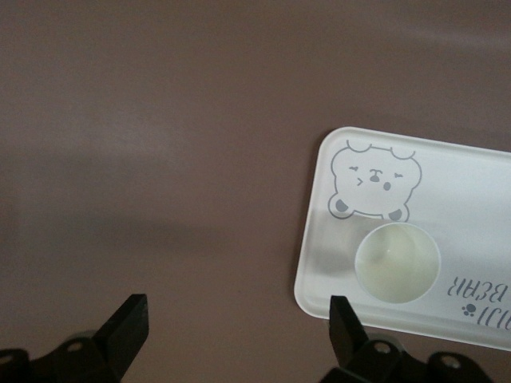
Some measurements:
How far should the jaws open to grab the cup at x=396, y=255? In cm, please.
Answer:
approximately 8.8 centimeters
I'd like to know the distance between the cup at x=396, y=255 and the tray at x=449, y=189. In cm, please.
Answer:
approximately 9.7 centimeters
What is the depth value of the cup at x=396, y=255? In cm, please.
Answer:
approximately 35.7 centimeters
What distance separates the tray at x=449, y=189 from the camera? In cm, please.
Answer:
approximately 35.0 centimeters
